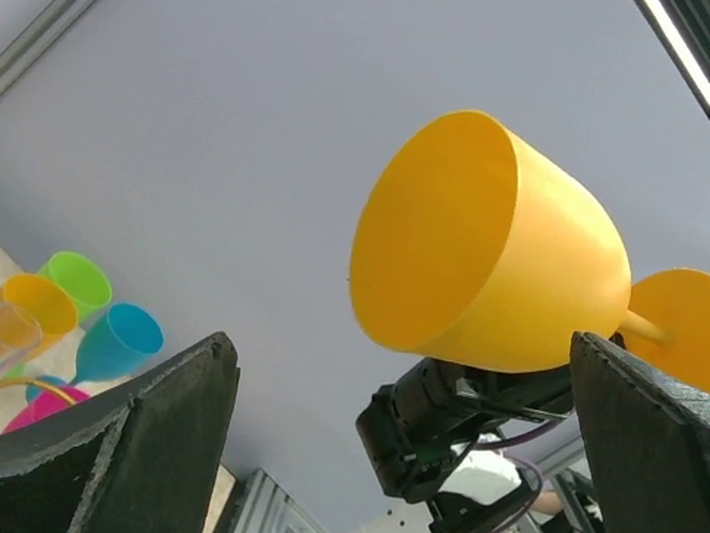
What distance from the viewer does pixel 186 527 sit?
0.117 m

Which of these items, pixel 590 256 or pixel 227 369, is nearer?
pixel 227 369

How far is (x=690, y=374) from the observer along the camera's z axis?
254mm

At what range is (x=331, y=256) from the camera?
2.987ft

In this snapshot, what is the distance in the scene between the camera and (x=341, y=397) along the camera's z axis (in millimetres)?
983

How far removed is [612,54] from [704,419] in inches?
32.75

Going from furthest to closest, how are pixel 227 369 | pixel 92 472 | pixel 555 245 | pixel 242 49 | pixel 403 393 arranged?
pixel 242 49 > pixel 403 393 > pixel 555 245 > pixel 227 369 > pixel 92 472

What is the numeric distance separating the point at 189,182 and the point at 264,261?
0.165 metres

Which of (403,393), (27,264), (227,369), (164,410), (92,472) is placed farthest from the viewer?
(27,264)

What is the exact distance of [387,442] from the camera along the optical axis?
0.460 m

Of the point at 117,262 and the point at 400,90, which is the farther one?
the point at 117,262

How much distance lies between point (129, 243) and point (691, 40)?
134.19 inches

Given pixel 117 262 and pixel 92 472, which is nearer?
pixel 92 472

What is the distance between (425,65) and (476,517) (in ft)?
1.966

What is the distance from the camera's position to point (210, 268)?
938 mm

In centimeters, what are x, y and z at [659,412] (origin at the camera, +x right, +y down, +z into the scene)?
(5.1, 2.4, 9.1)

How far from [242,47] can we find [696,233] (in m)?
0.735

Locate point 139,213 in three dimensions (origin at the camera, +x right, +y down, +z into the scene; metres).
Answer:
(-0.336, -0.084, 0.922)

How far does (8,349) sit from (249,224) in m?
0.433

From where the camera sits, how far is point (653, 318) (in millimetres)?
278

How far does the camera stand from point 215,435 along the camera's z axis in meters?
0.135

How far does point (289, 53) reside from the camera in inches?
32.68

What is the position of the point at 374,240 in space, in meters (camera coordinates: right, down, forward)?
(0.008, -0.010, 0.226)
